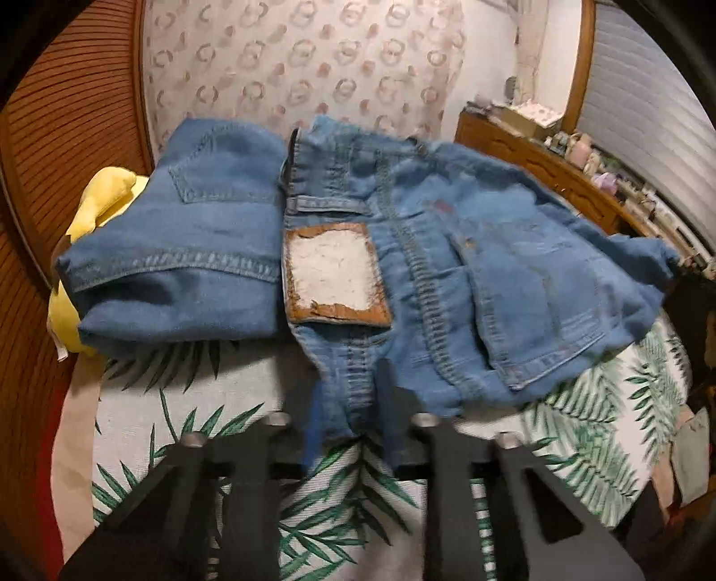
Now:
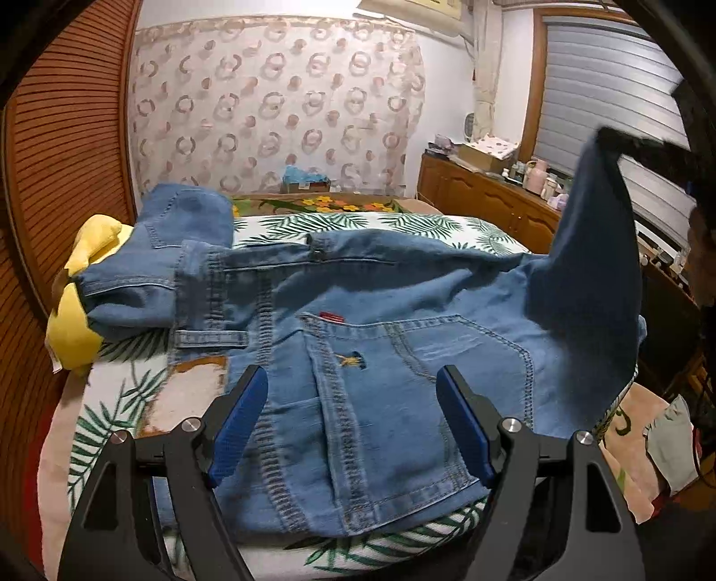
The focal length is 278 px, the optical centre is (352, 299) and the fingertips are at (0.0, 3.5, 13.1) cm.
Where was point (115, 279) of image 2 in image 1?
[122, 259]
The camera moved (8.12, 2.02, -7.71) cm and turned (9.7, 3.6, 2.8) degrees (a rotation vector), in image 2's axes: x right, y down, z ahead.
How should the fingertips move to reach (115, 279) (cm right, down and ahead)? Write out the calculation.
In image 1: (122, 259)
Lens distortion: large, but it has little effect on this depth
Without the rotation = (122, 259) rotated by (-9.7, -3.6, -2.8) degrees = (92, 318)
Shift in y = 318 - 279 = 39 px
Pixels from centre = 318 - 299 = 19 px
Depth = (focal length * move down - pixels from centre * move ahead) / shift = (278 * 2.02 - 19 * (-7.71)) / 39 = (561.56 - (-146.49)) / 39 = 708.05 / 39 = 18.2 cm
Right of the camera ≈ -21.5 cm
Down from the camera ≈ -1.9 cm
From the fingertips = (right, down, depth) - fingertips = (-21.5, -1.9, 18.2) - (0.0, 3.5, 13.1) = (-21.5, -5.4, 5.1) cm
Is that point where the fingertips would close? no
